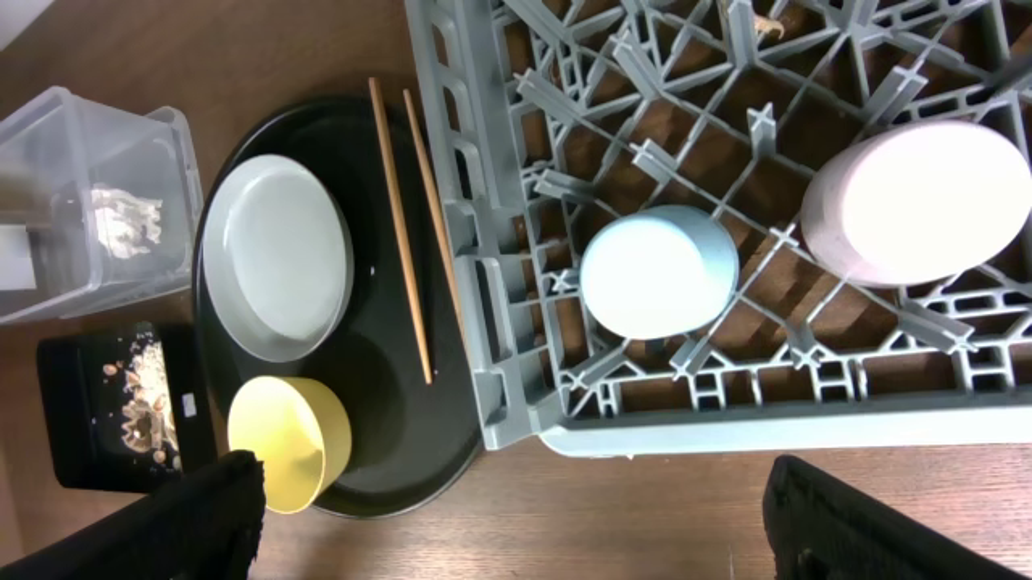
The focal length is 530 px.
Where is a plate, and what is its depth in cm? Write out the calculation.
Position in the image: (278, 239)
Opposite edges: (277, 155), (277, 361)
Apparent size = 361 - 155 = 206 px
Real size ≈ 18.6 cm
Distance = focal length × real size / apparent size = 530 × 18.6 / 206 = 47.9 cm
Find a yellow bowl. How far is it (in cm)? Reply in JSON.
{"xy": [287, 426], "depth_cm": 48.8}
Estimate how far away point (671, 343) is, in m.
0.335
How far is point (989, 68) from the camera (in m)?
0.257
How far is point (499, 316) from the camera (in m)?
0.320
